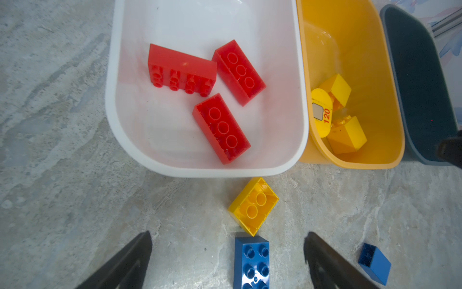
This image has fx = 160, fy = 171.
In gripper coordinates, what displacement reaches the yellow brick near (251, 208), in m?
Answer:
Right 0.026 metres, down 0.041 metres, forward 0.064 metres
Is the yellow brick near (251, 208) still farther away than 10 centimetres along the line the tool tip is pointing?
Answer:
No
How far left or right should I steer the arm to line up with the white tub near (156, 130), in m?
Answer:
Left 0.071 metres
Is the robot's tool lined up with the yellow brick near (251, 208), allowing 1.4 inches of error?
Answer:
No
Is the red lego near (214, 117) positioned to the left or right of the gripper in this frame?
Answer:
Left
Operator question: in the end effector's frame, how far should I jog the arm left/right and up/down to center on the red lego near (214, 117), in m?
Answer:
Left 0.012 metres, up 0.037 metres
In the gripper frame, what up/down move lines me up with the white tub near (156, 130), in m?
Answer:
Up 0.028 metres
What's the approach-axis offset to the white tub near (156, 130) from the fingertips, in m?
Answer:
0.095 metres
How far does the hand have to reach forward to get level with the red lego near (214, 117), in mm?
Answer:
106 millimetres
